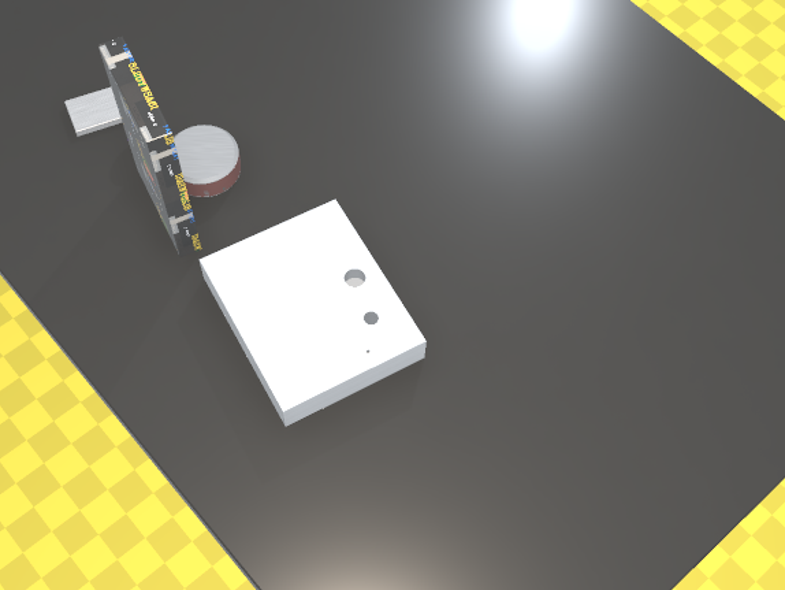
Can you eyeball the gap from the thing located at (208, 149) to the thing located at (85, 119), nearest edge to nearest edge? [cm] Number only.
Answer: 7.6
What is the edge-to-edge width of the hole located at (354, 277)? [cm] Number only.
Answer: 2.3
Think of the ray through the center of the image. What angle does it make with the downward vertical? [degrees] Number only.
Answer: 29
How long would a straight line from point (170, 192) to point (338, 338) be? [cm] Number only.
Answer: 23.1
